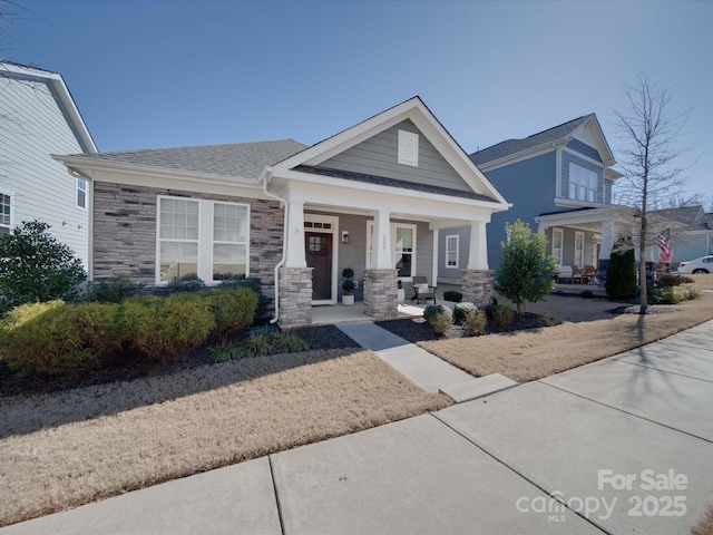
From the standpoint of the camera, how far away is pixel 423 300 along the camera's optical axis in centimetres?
1122

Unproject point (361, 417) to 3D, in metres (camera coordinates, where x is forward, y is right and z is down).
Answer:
(3.29, 0.06, 1.67)

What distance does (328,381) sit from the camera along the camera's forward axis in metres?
4.21

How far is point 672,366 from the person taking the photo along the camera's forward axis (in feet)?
15.7

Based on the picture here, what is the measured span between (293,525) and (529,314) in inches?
348

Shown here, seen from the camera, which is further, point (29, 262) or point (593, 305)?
point (593, 305)

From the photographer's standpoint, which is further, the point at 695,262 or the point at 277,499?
the point at 695,262

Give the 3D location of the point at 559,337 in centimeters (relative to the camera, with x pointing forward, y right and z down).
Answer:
(667, 461, 158)

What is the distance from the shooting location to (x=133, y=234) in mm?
7031

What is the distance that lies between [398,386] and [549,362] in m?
2.77

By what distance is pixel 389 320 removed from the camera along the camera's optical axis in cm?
775

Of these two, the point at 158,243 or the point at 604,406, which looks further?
the point at 158,243

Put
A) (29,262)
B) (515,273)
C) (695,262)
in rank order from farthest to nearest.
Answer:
(695,262) → (515,273) → (29,262)

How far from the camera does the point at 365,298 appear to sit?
8.31m

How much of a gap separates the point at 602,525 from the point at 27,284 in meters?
8.32

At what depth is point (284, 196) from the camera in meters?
7.36

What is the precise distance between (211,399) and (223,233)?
5.22 m

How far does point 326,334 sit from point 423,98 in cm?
749

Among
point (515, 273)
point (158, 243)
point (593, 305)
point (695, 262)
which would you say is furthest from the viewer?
point (695, 262)

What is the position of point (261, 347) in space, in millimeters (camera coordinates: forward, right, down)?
(5508, -1785, 1492)

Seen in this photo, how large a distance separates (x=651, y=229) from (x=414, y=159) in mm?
8234

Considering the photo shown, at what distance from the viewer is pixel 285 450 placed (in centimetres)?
273

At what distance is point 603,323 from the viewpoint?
25.8 feet
